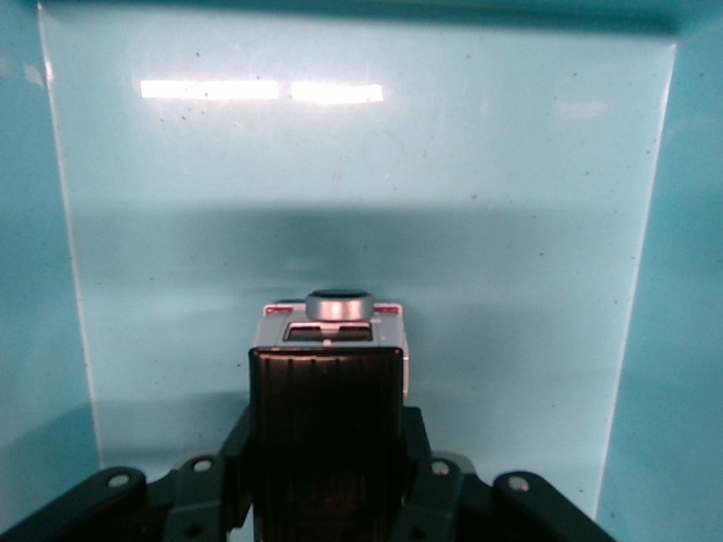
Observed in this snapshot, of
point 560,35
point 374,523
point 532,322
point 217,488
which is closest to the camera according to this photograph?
point 217,488

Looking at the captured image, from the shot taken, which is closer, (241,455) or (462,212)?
(241,455)

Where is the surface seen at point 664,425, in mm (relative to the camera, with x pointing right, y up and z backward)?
(115, -58, -165)

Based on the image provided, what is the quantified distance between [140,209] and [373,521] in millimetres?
129

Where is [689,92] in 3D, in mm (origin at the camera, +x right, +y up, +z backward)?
(116, 64, -154)

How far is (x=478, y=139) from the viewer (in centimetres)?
15.9

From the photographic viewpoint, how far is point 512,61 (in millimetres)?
153

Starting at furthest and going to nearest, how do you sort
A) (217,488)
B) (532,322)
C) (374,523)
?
(532,322) → (374,523) → (217,488)

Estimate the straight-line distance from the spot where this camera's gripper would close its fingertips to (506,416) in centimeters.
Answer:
7.5

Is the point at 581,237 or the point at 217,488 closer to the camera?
the point at 217,488

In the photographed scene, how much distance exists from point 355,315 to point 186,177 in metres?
0.08

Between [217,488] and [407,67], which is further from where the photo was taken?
[407,67]

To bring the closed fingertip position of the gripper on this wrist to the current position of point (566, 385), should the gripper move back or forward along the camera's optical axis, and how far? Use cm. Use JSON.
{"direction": "forward", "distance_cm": 2.2}

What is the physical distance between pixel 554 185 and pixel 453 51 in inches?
2.44

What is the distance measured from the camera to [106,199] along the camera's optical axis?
0.15m

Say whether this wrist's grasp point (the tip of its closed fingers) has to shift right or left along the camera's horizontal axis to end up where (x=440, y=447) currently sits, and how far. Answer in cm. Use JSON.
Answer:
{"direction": "right", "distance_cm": 4.3}

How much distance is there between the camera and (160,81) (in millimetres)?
144

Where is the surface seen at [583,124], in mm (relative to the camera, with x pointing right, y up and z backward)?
(81, 55, -161)

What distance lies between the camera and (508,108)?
157mm

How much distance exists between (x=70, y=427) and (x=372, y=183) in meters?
0.14

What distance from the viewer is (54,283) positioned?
0.15 metres

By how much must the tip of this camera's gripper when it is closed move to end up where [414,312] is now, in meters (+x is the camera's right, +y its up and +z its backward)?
(0.030, 0.044, -0.008)

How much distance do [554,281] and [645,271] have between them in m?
0.04

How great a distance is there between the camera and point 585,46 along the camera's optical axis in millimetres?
154

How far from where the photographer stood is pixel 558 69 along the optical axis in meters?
0.16

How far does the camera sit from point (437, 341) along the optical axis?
0.18m

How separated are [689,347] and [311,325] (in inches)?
5.30
